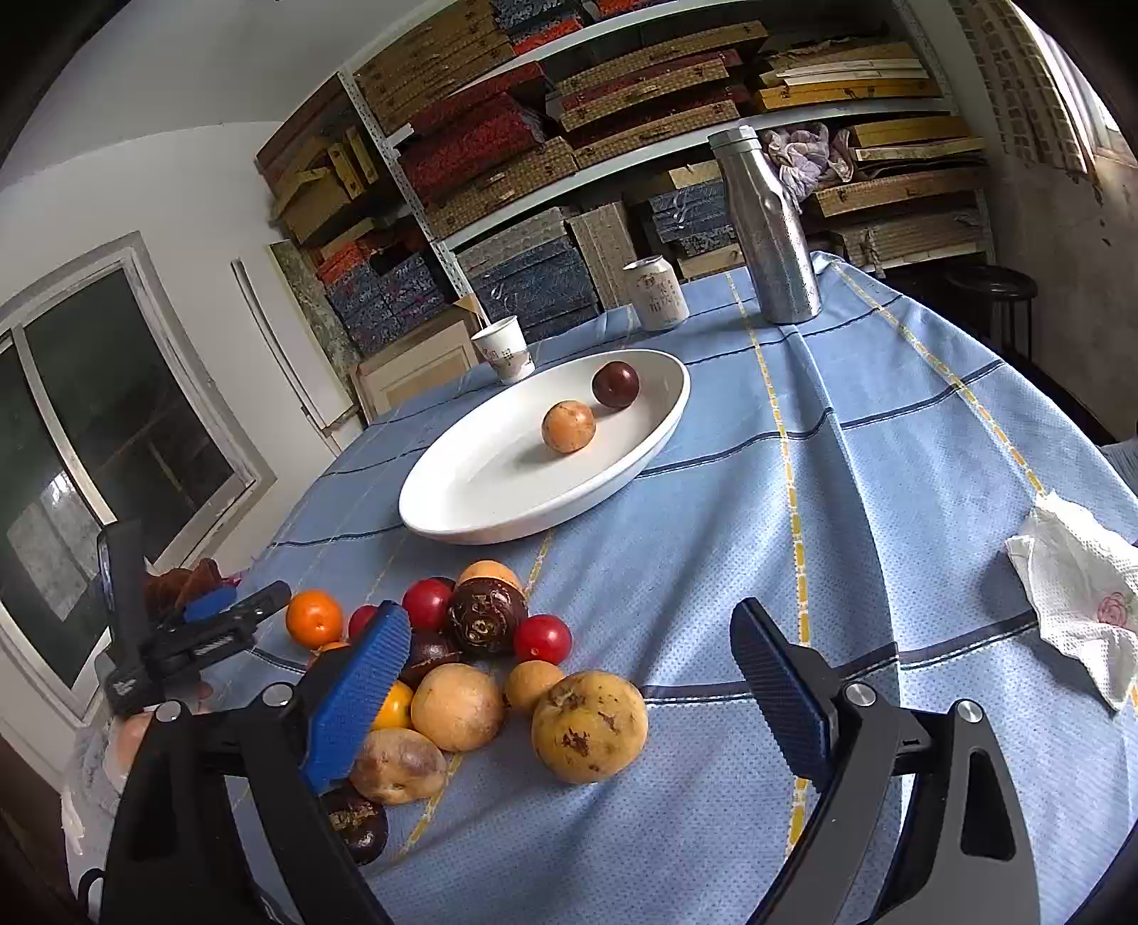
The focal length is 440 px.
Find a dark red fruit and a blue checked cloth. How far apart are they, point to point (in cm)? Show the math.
Dark red fruit: pixel (543, 637), depth: about 18.7 cm
Blue checked cloth: pixel (915, 447), depth: about 18.7 cm
Offset in the image plane: about 22.1 cm
Depth offset = 18.7 - 18.7 = 0.0 cm
Straight-line distance = sqrt(offset in the image plane^2 + depth offset^2) = sqrt(22.1^2 + 0.0^2) = 22.1 cm
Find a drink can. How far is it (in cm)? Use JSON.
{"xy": [649, 280], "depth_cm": 47.3}
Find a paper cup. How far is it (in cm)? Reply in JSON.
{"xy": [503, 348], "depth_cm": 57.4}
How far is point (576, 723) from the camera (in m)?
0.128
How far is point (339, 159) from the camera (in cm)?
116.4
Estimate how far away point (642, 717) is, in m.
0.137
